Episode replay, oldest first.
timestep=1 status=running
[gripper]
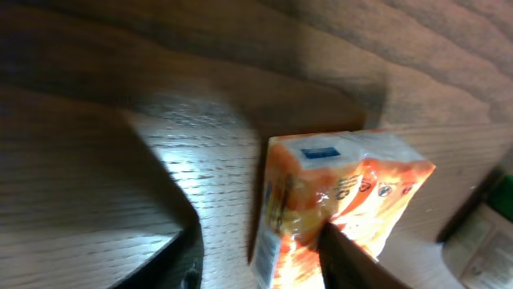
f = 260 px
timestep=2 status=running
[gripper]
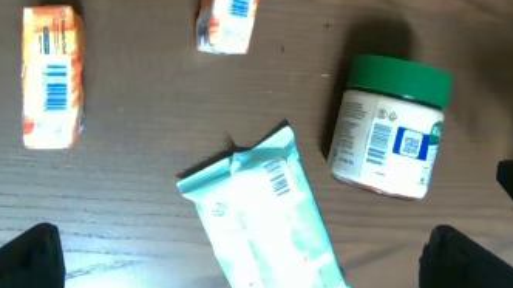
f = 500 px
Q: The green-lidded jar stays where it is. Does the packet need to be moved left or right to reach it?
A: Right
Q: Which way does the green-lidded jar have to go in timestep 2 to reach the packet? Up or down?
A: Down
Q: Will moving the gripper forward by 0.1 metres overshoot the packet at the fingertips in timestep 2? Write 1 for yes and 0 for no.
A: 0
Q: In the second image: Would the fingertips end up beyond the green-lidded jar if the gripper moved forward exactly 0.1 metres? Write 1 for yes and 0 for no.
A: 0
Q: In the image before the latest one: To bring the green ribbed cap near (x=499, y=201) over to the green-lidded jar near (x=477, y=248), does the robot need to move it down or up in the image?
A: Down
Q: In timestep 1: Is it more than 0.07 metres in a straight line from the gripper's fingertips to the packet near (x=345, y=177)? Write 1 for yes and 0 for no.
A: 0
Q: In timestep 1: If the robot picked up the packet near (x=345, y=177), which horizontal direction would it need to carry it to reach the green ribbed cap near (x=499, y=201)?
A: Right
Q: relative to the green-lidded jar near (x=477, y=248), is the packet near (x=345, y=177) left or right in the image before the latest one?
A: Left
